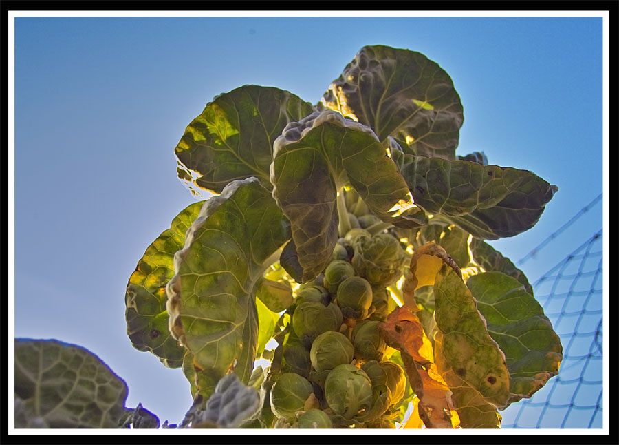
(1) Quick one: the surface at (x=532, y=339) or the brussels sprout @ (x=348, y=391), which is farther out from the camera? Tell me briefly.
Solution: The surface at (x=532, y=339) is the farther one.
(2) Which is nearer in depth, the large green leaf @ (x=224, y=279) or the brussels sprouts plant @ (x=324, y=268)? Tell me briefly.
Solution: That's the large green leaf.
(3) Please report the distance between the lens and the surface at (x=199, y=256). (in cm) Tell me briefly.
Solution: Roughly 50.0 centimetres from the viewpoint.
